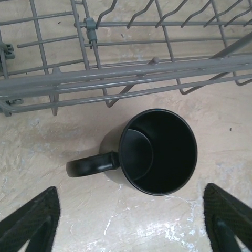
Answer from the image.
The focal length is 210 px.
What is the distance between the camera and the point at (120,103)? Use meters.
The point at (120,103) lies at roughly 0.287 meters from the camera.
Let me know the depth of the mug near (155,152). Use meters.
The distance from the camera to the mug near (155,152) is 0.283 meters.
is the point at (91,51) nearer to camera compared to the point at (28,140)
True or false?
False
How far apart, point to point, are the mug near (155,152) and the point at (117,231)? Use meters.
A straight line from the mug near (155,152) to the point at (117,231) would be 0.112 meters long.
